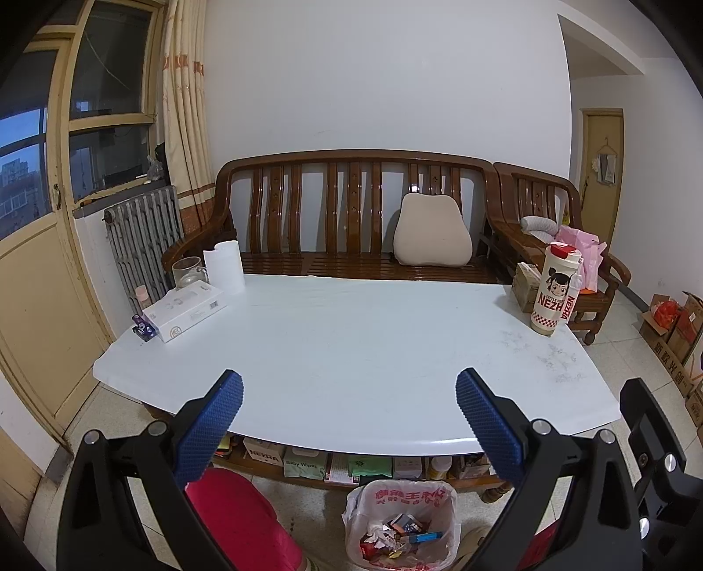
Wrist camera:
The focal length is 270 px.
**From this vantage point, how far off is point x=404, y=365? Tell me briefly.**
Point x=404, y=365 has a depth from the camera of 17.4 inches.

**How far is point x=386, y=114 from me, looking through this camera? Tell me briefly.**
Measured from the camera, point x=386, y=114 is 50.4 inches away.

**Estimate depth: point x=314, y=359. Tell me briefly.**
Looking through the camera, point x=314, y=359 is about 18.1 inches away.

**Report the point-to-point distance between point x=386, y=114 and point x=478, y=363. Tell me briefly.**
distance from point x=386, y=114 to point x=478, y=363 is roughly 56.4 inches

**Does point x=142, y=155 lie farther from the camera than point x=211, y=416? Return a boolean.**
True

